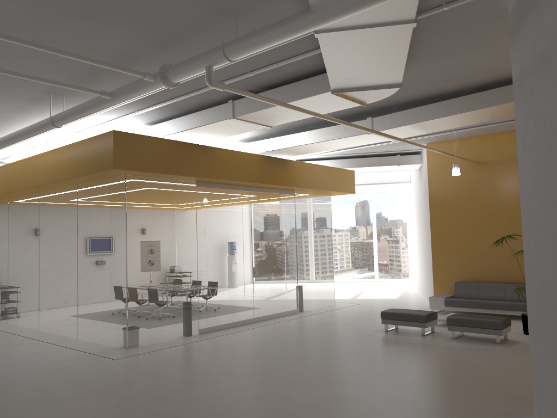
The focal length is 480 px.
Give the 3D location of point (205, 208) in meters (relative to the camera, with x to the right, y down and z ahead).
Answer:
(-1.60, -0.02, 10.66)

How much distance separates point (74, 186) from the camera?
10.5m

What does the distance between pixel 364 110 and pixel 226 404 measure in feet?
20.6

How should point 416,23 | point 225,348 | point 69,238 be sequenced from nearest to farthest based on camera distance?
point 416,23, point 225,348, point 69,238

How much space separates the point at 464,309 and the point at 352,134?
5.20 meters

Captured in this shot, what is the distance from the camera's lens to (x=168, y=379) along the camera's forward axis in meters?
6.98

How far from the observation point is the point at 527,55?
192 inches

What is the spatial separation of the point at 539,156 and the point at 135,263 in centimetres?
713

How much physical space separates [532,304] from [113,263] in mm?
7262

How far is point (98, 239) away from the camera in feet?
31.9

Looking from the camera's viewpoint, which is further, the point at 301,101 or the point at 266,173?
the point at 266,173

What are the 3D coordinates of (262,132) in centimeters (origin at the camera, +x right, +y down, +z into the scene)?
(-38, -180, 1137)

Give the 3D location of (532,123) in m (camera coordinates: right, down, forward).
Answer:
(2.54, -0.86, 4.82)

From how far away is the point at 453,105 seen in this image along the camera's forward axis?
8478 millimetres

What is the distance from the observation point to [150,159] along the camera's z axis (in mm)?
9056

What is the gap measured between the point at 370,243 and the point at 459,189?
8.95 metres

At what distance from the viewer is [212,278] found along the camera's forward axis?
35.0 ft

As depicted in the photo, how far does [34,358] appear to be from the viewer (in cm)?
855

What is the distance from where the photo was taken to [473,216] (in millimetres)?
12486

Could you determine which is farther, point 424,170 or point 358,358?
point 424,170

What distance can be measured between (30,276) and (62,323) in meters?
1.95

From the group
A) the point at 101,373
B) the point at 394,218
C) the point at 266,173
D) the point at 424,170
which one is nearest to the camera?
the point at 101,373

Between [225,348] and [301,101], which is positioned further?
[225,348]
